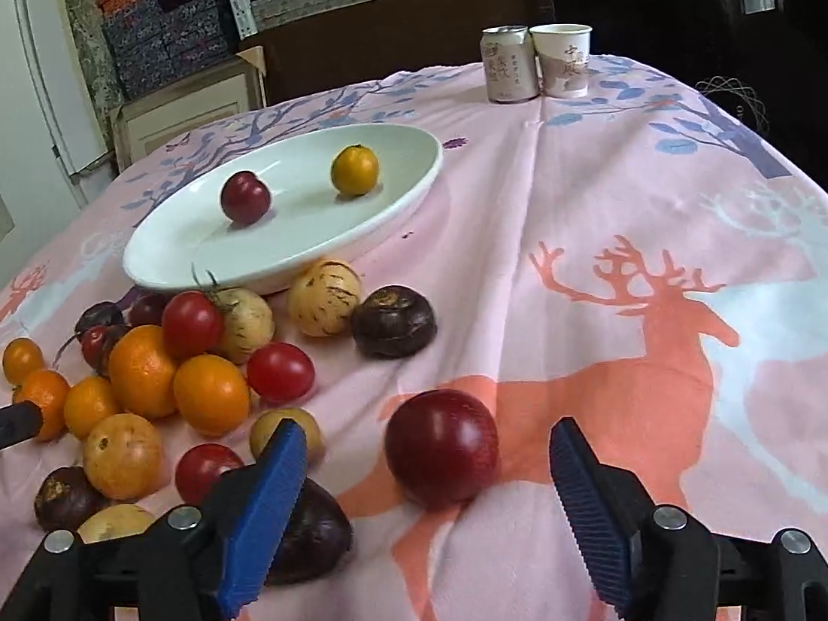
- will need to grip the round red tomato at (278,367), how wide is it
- 1.1 inches
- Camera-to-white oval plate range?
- 13.6 inches
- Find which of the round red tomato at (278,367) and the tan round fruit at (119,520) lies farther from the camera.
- The round red tomato
